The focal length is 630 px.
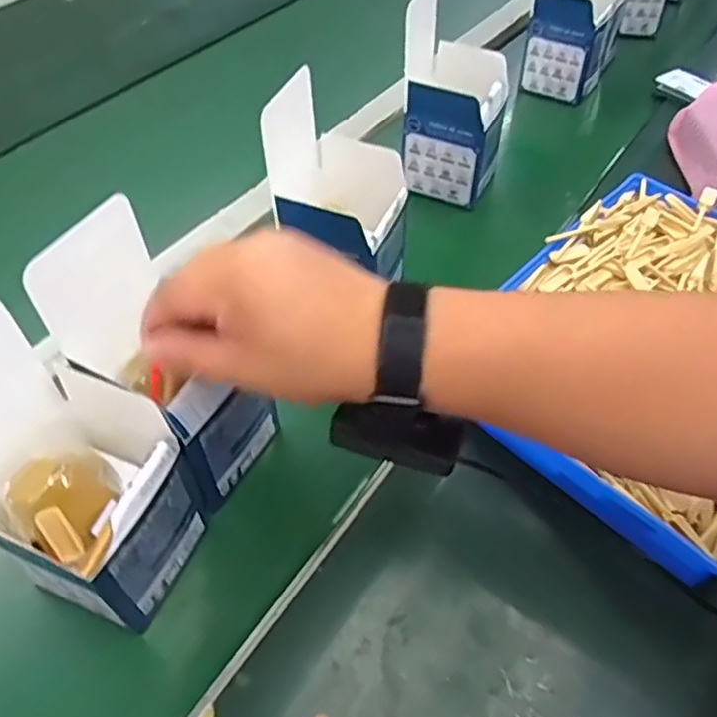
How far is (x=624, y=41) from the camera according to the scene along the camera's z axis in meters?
0.879

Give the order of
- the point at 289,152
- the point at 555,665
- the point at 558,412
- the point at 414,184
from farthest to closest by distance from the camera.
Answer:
the point at 414,184 → the point at 289,152 → the point at 555,665 → the point at 558,412

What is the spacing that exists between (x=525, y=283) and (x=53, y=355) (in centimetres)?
35.0

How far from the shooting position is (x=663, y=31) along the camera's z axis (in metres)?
0.909

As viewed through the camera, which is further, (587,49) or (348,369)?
(587,49)

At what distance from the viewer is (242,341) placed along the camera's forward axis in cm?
30.1

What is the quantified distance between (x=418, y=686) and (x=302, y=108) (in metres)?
0.399

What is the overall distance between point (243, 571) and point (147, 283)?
0.282 m

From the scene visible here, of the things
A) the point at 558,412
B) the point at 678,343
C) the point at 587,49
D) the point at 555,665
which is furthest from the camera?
the point at 587,49

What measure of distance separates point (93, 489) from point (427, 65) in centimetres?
49.7

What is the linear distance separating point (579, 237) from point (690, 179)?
0.197 m

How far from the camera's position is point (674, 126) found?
0.655 metres

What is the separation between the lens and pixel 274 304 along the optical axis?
0.295 m

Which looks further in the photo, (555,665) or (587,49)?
(587,49)

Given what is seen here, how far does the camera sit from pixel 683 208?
0.546m

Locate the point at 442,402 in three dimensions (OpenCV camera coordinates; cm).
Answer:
(4.1, 2.1, 30.4)

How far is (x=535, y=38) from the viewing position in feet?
2.405

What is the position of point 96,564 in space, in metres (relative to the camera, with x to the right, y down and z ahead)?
(-0.129, 0.101, 0.319)

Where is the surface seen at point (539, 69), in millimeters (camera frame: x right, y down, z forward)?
(222, -356, 758)

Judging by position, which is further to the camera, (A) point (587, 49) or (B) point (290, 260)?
(A) point (587, 49)

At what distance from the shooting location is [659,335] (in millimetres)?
271

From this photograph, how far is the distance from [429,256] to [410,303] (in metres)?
0.375

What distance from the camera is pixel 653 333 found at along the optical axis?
273 millimetres
